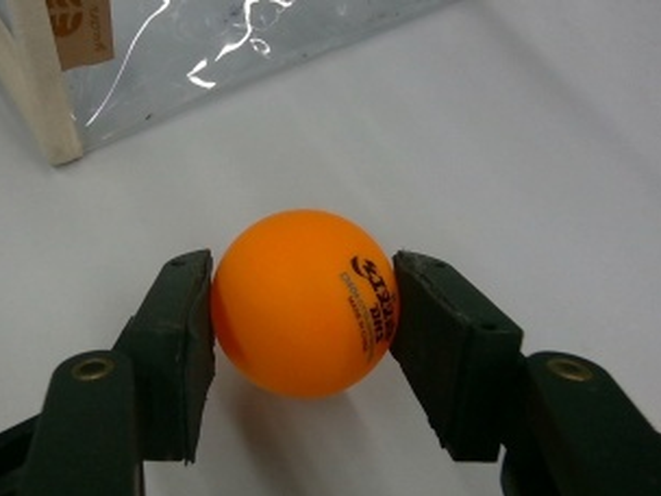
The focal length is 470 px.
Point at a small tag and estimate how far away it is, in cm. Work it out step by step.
Location: (90, 22)
Opposite edges: (55, 34), (111, 30)
Span in pixels = √((111 − 55)² + (34 − 30)²) = 56 px
Actual span ≈ 1.6 cm
Depth = focal length × actual span / span in pixels = 470 × 1.6 / 56 = 13.4 cm
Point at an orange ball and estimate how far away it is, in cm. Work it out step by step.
Location: (305, 301)
Opposite edges: (238, 237), (369, 368)
Span in pixels = √((369 − 238)² + (368 − 237)²) = 185 px
Actual span ≈ 3.1 cm
Depth = focal length × actual span / span in pixels = 470 × 3.1 / 185 = 7.9 cm
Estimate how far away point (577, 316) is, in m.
0.14
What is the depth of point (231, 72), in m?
0.17
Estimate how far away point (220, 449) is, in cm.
11.9
